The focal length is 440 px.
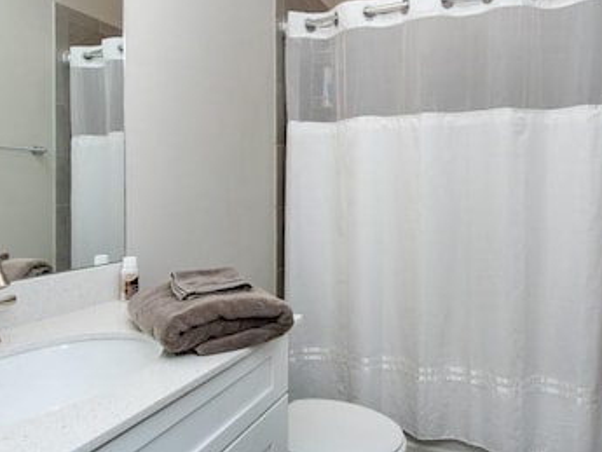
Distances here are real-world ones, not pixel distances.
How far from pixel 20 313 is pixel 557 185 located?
161 centimetres

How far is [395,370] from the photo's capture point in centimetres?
182

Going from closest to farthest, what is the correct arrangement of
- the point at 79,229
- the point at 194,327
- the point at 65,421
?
1. the point at 65,421
2. the point at 194,327
3. the point at 79,229

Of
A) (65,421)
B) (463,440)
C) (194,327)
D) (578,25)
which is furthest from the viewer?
(463,440)

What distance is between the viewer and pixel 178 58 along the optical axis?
138 centimetres

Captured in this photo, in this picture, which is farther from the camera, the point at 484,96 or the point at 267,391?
the point at 484,96

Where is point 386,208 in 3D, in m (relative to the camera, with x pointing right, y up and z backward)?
(0.36, 0.07, -1.78)

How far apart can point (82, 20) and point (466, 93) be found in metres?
1.26

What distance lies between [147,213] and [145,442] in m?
0.75

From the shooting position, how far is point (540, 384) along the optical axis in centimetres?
158

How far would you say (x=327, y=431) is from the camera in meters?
1.41

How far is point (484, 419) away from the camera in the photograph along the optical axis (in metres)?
1.69

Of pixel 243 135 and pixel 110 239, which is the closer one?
pixel 110 239

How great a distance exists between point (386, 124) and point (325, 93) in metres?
0.32

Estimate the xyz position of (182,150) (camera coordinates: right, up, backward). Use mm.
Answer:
(-355, 237, -1409)

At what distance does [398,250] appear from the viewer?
5.83 ft

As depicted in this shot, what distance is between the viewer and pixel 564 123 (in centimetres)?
146

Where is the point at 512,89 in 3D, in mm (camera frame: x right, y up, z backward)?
(785, 503, -1528)

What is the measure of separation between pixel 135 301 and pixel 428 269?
3.55 ft

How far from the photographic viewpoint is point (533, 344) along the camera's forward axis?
158cm

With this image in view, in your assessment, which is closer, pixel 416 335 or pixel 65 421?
pixel 65 421

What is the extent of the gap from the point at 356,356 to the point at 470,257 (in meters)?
0.63

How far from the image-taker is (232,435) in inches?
35.6
